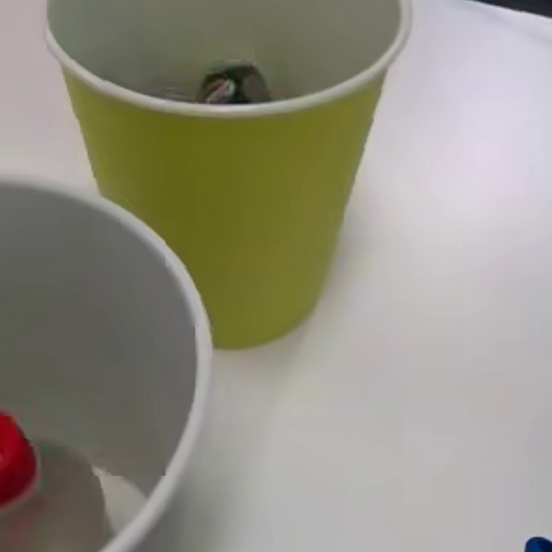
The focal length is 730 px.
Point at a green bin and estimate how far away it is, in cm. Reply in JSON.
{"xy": [244, 190], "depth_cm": 39.9}
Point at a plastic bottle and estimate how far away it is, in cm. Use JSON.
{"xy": [10, 508], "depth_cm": 29.6}
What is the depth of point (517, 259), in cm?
60.9
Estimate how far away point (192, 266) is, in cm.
46.5
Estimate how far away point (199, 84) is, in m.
0.540
